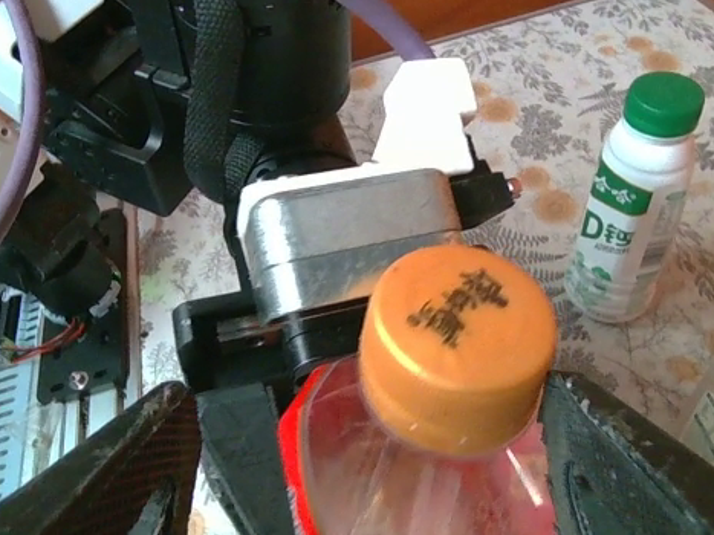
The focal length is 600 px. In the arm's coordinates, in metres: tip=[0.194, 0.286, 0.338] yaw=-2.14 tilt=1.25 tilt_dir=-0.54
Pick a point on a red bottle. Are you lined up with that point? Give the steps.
Red bottle: pixel (370, 483)
Spot straight below the gripper: (370, 403)
Offset right in the picture ≈ -0.003 m
Offset up in the picture ≈ -0.001 m
Picture right, in the arm's axes = (cos(yaw), sin(yaw)) = (cos(-2.14), sin(-2.14)) = (-0.539, -0.842)
Picture up, in the arm's axes = (-sin(yaw), cos(yaw)) = (0.842, -0.539)
Move = offset right * picture right + offset up * picture up = -0.003 * (-0.539, -0.842) + (-0.001) * (0.842, -0.539) = (0.001, 0.003) m
New position = tip + move = (0.194, 0.286) + (0.001, 0.003) = (0.195, 0.289) m
Distance to move = sqrt(0.001^2 + 0.003^2) = 0.003 m
Lined up (within 0.02 m)? 0.003 < 0.02, so yes
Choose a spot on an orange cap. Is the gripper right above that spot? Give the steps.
Orange cap: pixel (460, 329)
Spot straight below the gripper: (370, 403)
Offset right in the picture ≈ 0.015 m
Offset up in the picture ≈ 0.006 m
Picture right, in the arm's axes = (cos(yaw), sin(yaw)) = (cos(-2.14), sin(-2.14)) = (-0.539, -0.842)
Picture up, in the arm's axes = (-sin(yaw), cos(yaw)) = (0.842, -0.539)
Move = offset right * picture right + offset up * picture up = 0.015 * (-0.539, -0.842) + 0.006 * (0.842, -0.539) = (-0.003, -0.016) m
New position = tip + move = (0.194, 0.286) + (-0.003, -0.016) = (0.191, 0.270) m
Distance to move = sqrt((-0.003)^2 + (-0.016)^2) = 0.016 m
Lined up (within 0.02 m)? 0.016 < 0.02, so yes
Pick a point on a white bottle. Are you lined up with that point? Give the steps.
White bottle: pixel (627, 230)
Spot straight below the gripper: (370, 403)
Offset right in the picture ≈ 0.146 m
Offset up in the picture ≈ 0.208 m
Picture right, in the arm's axes = (cos(yaw), sin(yaw)) = (cos(-2.14), sin(-2.14)) = (-0.539, -0.842)
Picture up, in the arm's axes = (-sin(yaw), cos(yaw)) = (0.842, -0.539)
Move = offset right * picture right + offset up * picture up = 0.146 * (-0.539, -0.842) + 0.208 * (0.842, -0.539) = (0.096, -0.235) m
New position = tip + move = (0.194, 0.286) + (0.096, -0.235) = (0.290, 0.051) m
Distance to move = sqrt(0.096^2 + (-0.235)^2) = 0.254 m
Lined up (within 0.02 m)? 0.254 >= 0.02, so no
